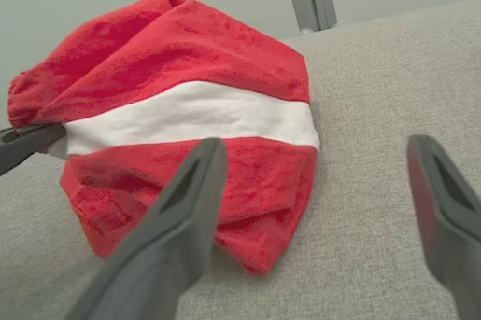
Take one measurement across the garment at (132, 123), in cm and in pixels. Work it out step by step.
True size ≈ 16.8 cm
Edge pixels: (8, 109), (319, 146)
Size in pixels = √((319 - 8)² + (146 - 109)²) = 313 px
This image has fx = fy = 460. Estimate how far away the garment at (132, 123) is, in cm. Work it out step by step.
Depth = focal length × true size / size in pixels = 460 × 16.8 / 313 = 24.7 cm
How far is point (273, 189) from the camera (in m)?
0.24
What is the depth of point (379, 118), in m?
0.33
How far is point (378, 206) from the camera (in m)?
0.26
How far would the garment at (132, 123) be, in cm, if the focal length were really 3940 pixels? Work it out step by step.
Depth = focal length × true size / size in pixels = 3940 × 16.8 / 313 = 211.5 cm
